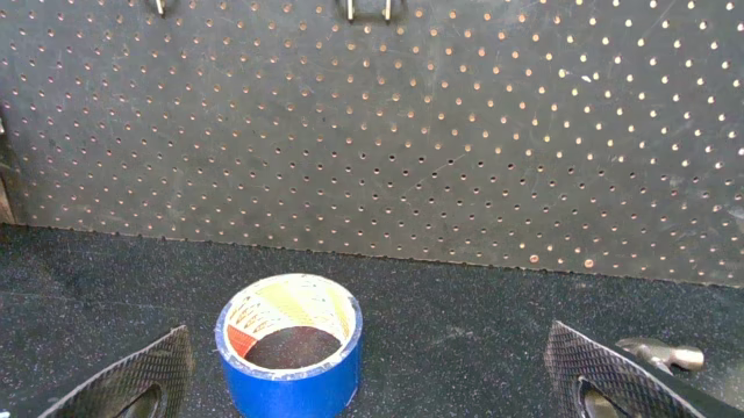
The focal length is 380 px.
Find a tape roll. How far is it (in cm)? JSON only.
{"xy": [291, 301], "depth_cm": 27.7}
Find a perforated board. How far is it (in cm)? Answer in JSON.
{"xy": [500, 132], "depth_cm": 31.4}
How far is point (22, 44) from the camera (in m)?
0.327
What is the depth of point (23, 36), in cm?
32.3
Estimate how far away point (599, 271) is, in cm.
36.0
